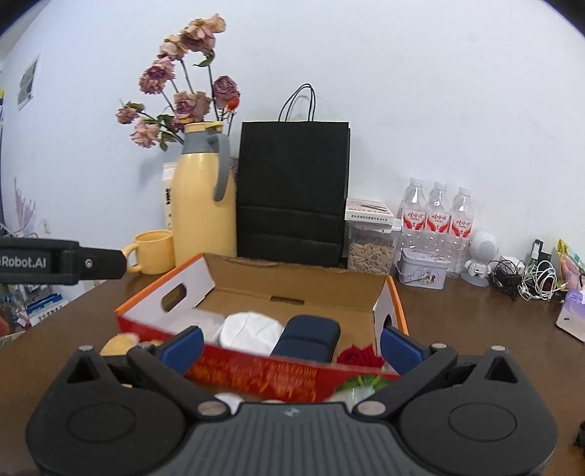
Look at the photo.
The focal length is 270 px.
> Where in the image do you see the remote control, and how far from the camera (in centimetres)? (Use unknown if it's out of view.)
unknown
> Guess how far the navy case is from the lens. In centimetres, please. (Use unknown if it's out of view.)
32.8cm
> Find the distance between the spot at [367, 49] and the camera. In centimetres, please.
50.6cm
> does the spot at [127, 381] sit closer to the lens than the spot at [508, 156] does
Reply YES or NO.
YES
